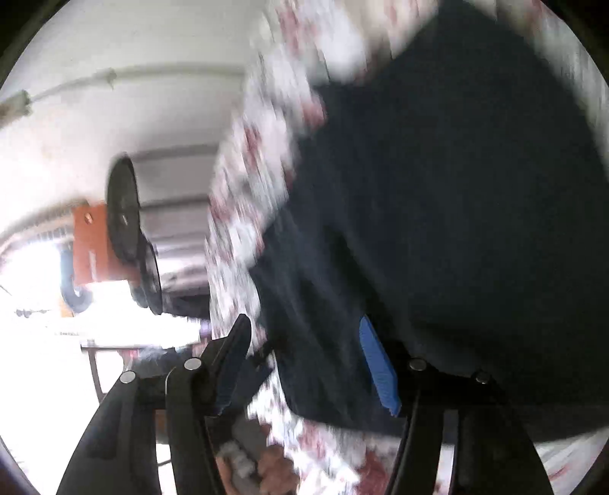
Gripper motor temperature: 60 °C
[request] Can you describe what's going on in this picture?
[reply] A tilted wrist or gripper camera view shows black gripper jaws near a dark cloth lying on floral fabric, with a bright, cluttered background and part of a hand at the bottom.
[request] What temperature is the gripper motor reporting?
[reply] The gripper motor is reporting 60 °C.
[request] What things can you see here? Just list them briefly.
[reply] Dark cloth, floral fabric, black gripper, round dark discs, a hand
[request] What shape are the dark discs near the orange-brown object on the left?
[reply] They are round, though they look like ovals from this angle.
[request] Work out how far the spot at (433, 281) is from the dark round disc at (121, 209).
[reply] 733mm or so.
